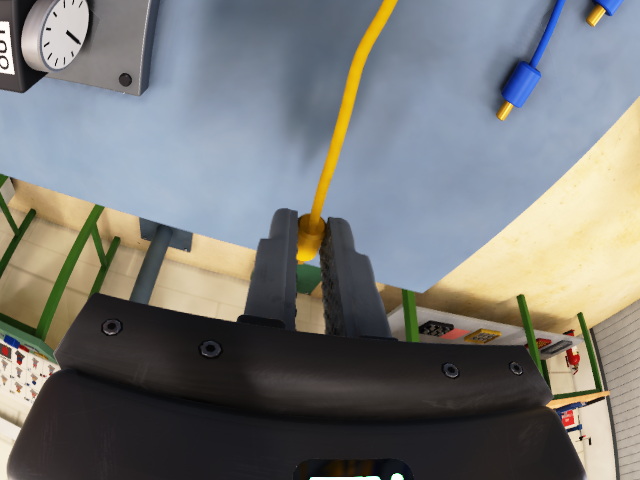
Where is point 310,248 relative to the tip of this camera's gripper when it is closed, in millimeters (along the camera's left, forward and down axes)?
(-1, -4, 8)

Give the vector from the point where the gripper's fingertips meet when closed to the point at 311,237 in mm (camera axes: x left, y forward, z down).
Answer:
(-1, -12, 3)

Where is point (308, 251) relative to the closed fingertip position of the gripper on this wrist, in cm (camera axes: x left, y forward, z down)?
(0.0, -0.2, 0.9)

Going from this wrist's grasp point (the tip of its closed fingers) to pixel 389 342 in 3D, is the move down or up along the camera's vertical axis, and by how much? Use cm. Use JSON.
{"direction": "down", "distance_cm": 2.7}

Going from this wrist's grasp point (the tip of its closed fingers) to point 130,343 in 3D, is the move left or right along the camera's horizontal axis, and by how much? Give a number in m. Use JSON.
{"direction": "left", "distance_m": 0.030}

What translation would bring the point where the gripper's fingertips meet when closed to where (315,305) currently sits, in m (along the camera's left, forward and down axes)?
(0.025, 2.010, 0.445)

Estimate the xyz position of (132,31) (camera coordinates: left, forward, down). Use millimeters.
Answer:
(93, 119, -103)

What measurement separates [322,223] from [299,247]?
0.016 m

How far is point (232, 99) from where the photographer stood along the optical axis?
167 mm

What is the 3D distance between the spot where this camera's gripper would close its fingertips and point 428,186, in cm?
10.5

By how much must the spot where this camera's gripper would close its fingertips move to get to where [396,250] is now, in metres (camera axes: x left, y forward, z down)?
(-0.070, 0.119, 0.013)

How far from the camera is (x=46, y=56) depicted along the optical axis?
88 mm

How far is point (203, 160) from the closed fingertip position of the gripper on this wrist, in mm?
100

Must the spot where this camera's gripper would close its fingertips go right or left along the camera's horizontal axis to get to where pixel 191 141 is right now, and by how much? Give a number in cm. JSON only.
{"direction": "left", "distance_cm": 7.7}

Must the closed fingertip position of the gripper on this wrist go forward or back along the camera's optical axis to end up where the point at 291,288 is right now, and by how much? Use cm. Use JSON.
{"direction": "back", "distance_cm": 5.4}

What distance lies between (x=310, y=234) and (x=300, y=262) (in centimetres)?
3.4

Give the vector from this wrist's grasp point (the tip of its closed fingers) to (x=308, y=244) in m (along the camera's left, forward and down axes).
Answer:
(0.000, -0.008, 0.006)

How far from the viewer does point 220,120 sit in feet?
0.584

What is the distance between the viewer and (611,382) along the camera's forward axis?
7.501 ft
